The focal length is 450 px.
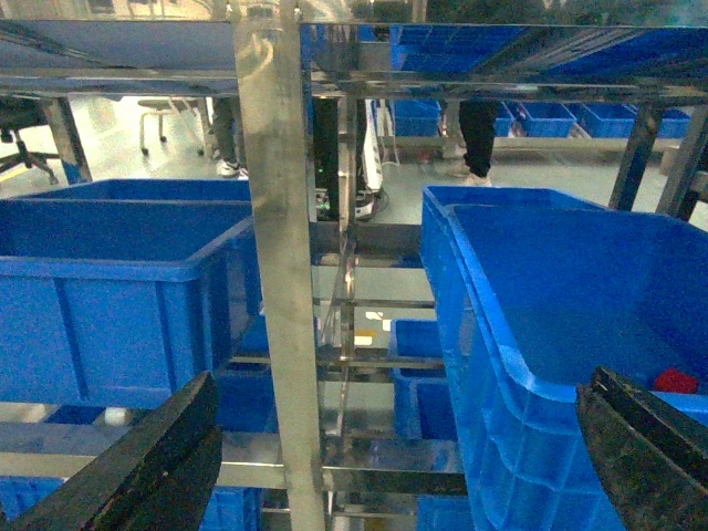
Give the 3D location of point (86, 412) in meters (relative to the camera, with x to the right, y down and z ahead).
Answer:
(-0.322, 0.160, 0.513)

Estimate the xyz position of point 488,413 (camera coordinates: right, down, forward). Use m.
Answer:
(0.094, 0.105, 0.337)

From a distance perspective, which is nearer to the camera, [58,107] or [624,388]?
[624,388]

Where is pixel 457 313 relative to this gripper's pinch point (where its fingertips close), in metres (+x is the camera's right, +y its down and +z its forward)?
(0.089, 0.019, 0.371)

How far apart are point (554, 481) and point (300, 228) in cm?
24.1

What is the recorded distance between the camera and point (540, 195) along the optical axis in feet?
3.398

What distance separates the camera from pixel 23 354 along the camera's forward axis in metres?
0.473

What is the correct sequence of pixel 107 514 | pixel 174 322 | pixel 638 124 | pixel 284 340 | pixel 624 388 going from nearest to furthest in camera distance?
pixel 107 514 → pixel 624 388 → pixel 284 340 → pixel 174 322 → pixel 638 124

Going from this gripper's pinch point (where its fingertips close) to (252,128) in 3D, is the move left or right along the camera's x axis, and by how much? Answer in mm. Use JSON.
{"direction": "left", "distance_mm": 78}

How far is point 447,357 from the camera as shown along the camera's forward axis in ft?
1.663

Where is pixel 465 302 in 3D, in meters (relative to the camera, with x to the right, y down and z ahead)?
(0.099, 0.028, 0.440)

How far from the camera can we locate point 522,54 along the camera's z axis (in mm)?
399

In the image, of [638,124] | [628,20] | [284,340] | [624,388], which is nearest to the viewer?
[624,388]

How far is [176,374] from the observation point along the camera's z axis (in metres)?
0.479

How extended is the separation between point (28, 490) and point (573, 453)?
834mm

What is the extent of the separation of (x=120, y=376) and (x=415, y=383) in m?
0.616

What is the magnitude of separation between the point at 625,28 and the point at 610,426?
267 mm

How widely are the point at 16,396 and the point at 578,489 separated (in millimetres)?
568

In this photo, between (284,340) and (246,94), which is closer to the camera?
(246,94)

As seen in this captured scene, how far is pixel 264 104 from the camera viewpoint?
27.1cm

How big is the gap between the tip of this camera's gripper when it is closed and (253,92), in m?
0.227

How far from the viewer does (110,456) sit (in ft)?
0.235

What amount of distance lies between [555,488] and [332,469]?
0.722 ft

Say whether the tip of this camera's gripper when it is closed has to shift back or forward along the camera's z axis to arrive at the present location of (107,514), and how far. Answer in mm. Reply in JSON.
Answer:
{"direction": "back", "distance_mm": 37}

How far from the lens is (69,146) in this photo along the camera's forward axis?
104.0cm

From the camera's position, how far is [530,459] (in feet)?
0.963

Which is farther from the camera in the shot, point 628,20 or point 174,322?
point 174,322
